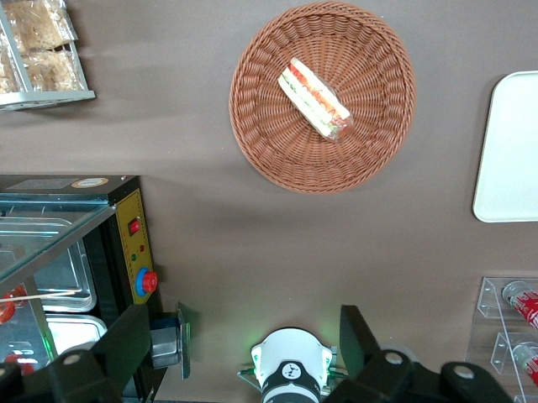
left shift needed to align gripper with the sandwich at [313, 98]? No.
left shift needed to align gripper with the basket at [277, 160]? No.
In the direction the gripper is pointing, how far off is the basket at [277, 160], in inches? 17.2
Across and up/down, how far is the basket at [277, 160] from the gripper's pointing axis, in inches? 1.0 to the right, 2.4 up
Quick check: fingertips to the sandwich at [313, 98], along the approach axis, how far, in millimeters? 344
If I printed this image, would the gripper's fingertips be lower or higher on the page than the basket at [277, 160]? Lower.
